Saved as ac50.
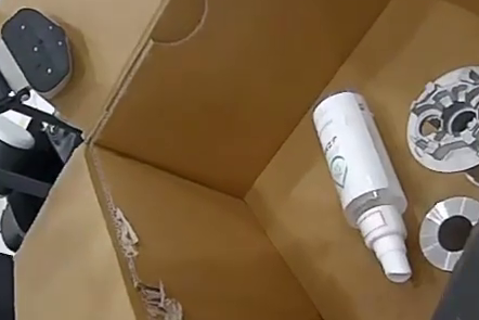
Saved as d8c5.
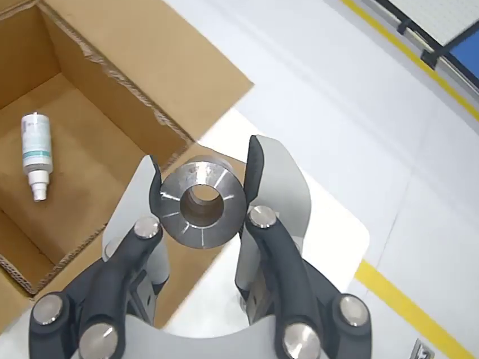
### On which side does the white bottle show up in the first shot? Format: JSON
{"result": "right"}

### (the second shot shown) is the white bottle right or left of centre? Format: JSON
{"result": "left"}

